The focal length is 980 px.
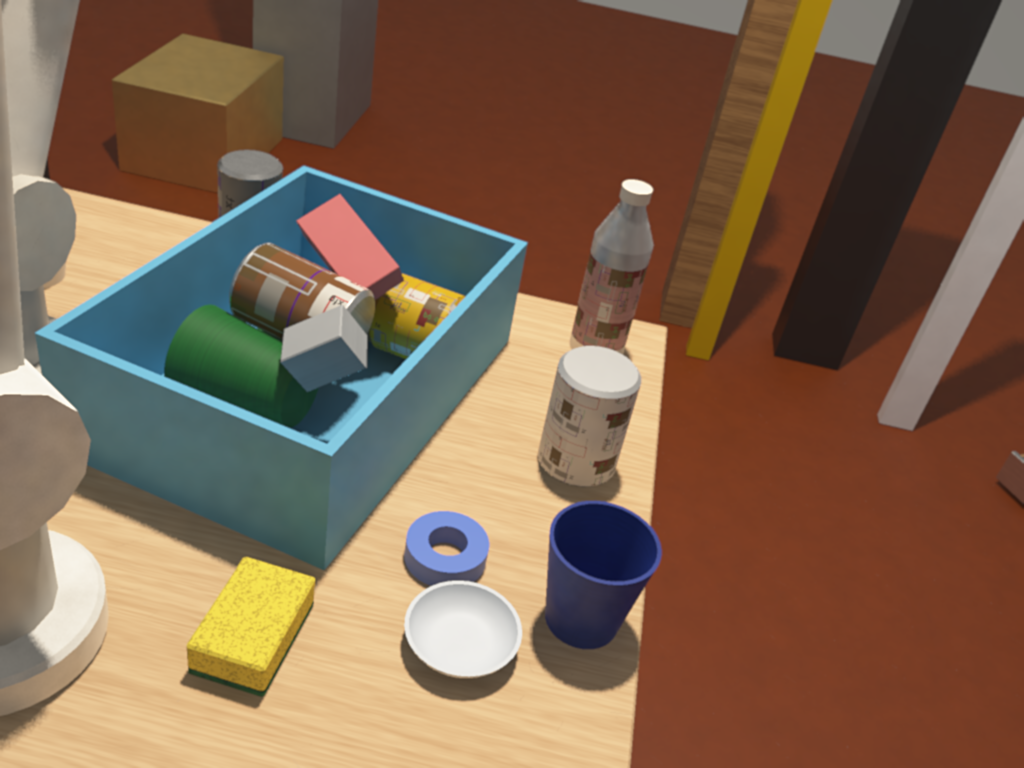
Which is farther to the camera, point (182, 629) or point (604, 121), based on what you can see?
point (604, 121)

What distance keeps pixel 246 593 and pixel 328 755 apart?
0.422 feet

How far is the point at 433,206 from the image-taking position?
2.941 metres

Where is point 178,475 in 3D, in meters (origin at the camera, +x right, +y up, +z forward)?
(-0.263, -0.072, 0.774)

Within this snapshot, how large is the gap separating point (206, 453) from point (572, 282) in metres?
2.035

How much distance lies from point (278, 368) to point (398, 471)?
135 millimetres

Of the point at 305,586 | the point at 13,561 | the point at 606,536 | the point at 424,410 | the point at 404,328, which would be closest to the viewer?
the point at 13,561

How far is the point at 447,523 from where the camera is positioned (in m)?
0.801

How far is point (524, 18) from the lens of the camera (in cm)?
457.4

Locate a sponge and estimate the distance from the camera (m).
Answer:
(251, 627), 0.675 m

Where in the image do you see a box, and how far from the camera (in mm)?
(350, 247), 925 mm

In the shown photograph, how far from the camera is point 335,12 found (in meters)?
2.889

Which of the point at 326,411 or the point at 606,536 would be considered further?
the point at 326,411

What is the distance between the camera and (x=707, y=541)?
1980 mm

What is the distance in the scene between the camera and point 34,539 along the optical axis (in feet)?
2.005

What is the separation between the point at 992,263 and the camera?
2120 mm

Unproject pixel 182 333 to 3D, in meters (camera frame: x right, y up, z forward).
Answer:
(-0.280, 0.043, 0.835)

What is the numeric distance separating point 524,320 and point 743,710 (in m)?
0.927

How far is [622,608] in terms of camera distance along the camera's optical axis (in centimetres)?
71.1
